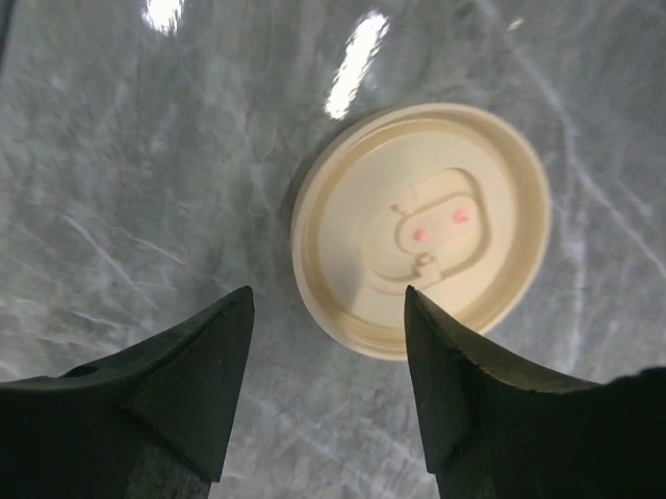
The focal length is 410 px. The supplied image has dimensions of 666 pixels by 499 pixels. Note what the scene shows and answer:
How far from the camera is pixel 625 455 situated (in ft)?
0.121

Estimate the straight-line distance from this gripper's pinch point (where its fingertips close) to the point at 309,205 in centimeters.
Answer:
3.8

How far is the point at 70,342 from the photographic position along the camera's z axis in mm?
178

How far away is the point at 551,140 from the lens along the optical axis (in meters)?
0.192

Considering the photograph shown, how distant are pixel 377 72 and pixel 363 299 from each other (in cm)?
9.9

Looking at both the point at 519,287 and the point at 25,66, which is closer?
the point at 25,66

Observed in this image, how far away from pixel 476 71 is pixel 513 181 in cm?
5.1

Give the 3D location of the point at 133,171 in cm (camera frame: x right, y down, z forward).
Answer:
(-8.1, -3.0, 15.9)

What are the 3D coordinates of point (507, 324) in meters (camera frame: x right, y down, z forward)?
(0.093, 0.043, 0.227)

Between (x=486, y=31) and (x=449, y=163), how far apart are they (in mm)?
56

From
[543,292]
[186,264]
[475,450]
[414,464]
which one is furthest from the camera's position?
[414,464]

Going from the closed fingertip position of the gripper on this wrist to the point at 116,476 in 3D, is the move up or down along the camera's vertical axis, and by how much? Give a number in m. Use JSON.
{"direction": "down", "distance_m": 0.019}

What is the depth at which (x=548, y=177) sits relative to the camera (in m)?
0.199

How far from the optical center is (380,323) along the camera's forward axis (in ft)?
0.643

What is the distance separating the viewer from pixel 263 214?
0.176 m

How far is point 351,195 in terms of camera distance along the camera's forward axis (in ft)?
0.567

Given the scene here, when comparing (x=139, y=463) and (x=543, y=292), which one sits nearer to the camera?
(x=139, y=463)

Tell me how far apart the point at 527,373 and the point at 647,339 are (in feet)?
0.802

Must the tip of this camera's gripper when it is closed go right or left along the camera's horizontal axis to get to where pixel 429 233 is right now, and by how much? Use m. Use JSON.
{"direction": "right", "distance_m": 0.046}

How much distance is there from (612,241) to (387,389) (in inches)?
5.80

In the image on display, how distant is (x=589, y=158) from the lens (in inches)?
7.88

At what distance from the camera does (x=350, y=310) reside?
19.0cm

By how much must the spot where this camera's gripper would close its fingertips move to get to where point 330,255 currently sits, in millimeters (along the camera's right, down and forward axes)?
(1, -15, 30)

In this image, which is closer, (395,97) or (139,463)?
(139,463)

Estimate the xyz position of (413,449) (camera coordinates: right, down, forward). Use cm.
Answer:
(4.4, 12.2, 24.6)

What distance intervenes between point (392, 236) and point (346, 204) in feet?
0.094

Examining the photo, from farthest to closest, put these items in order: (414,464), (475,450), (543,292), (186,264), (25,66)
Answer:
1. (414,464)
2. (543,292)
3. (186,264)
4. (25,66)
5. (475,450)
